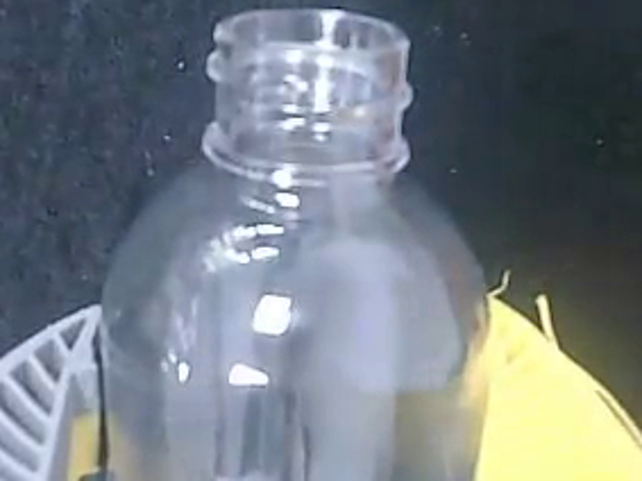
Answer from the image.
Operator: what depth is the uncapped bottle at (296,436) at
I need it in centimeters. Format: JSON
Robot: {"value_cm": 11.3}
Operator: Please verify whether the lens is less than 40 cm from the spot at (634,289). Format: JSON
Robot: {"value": true}
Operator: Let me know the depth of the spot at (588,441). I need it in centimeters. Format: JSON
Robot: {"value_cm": 11.1}
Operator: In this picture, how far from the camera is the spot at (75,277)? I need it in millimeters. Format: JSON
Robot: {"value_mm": 176}
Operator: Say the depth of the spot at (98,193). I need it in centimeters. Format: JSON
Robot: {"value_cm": 17.4}
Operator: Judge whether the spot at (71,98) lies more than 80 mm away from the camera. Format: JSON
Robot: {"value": true}
